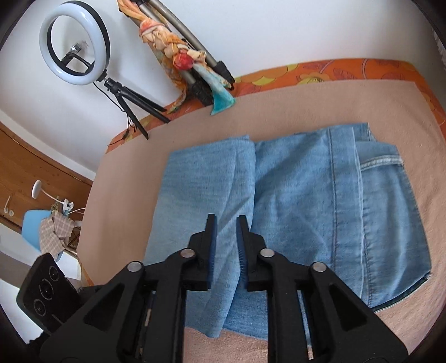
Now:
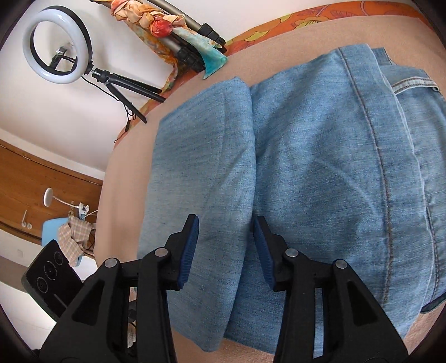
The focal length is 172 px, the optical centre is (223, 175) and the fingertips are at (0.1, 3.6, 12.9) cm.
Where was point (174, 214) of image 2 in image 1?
[184, 235]
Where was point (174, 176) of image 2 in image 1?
[185, 204]
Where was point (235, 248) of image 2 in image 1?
[236, 264]
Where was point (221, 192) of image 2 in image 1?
[227, 226]
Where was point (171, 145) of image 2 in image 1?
[184, 178]
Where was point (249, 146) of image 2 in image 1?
[251, 196]
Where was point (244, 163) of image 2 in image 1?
[246, 208]
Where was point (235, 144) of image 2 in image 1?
[241, 193]
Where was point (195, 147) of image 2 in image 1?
[207, 186]
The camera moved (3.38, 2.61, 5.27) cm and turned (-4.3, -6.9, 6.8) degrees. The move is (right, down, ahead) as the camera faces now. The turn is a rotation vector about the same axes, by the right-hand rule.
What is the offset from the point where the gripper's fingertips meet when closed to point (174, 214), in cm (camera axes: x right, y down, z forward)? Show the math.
Same point in image 1: (184, 235)
Lens distortion: small
Without the rotation = (184, 235) rotated by (4.3, 6.9, -6.8) degrees = (212, 223)
Disparity in x = 212 - 174 = 38 px
Pixels from centre = 212 - 223 = -11 px
Depth = (focal length * move right - pixels from centre * move ahead) / disparity = (172 * 3.38 - (-11) * 5.27) / 38 = (581.36 - (-57.97)) / 38 = 639.33 / 38 = 16.8 cm
Right of the camera: about -5.1 cm
Down from the camera: about 4.0 cm
From the fingertips = (right, down, depth) - fingertips = (-5.1, 4.0, 16.8) - (0.1, 3.6, 12.9) = (-5.2, 0.4, 3.9) cm
Between the fingers? no
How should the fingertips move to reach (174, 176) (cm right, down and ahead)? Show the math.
Same point in image 1: (185, 204)
Lens distortion: small
Without the rotation = (185, 204) rotated by (4.3, 6.9, -6.8) degrees = (209, 193)
Disparity in x = 209 - 174 = 35 px
Pixels from centre = 209 - 223 = -14 px
Depth = (focal length * move right - pixels from centre * move ahead) / disparity = (172 * 3.38 - (-14) * 5.27) / 35 = (581.36 - (-73.78)) / 35 = 655.14 / 35 = 18.7 cm
Right of the camera: about -5.6 cm
Down from the camera: about 0.1 cm
From the fingertips = (right, down, depth) - fingertips = (-5.6, 0.1, 18.7) - (0.1, 3.6, 12.9) = (-5.7, -3.5, 5.8) cm
Between the fingers? no
